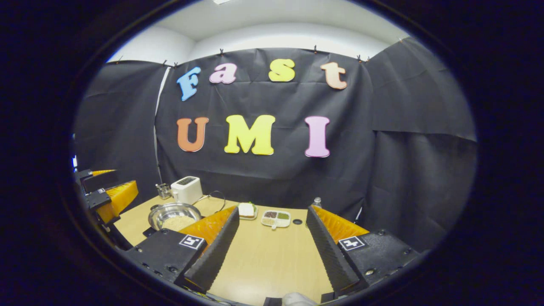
Operator: What's the distance to the pot at (174, 216) from the camera position? In centimetres, please.
Robot: About 50.4 cm.
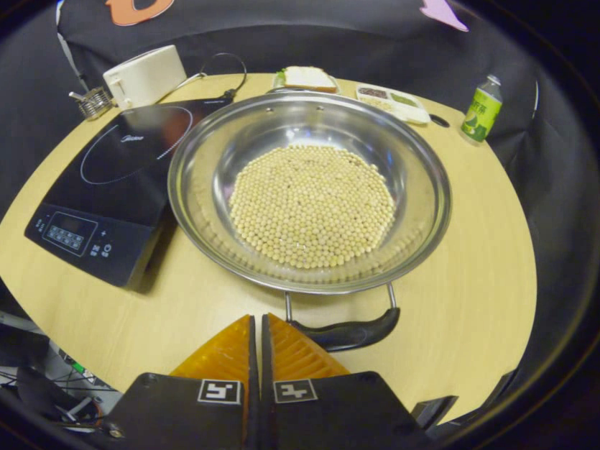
Operator: What's the distance to the pot at (309, 187) from the camera position? In centimetres, please.
Robot: About 26.8 cm.
